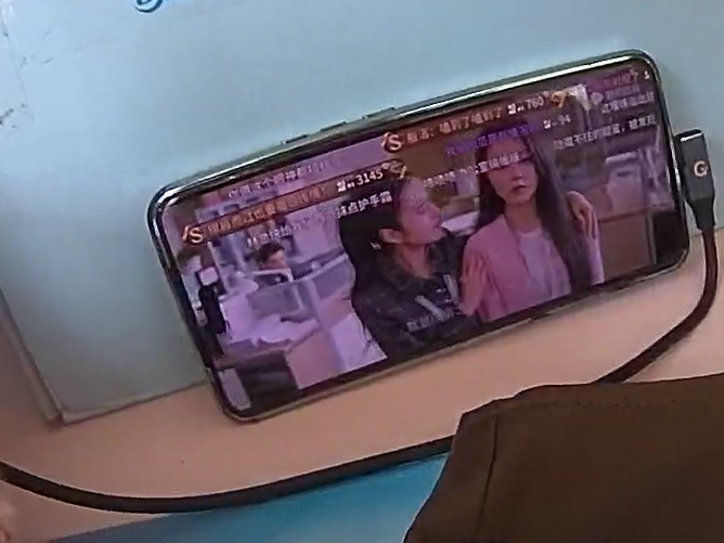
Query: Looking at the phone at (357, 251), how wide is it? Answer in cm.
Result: 8 centimeters
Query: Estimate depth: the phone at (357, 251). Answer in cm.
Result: 24 centimeters
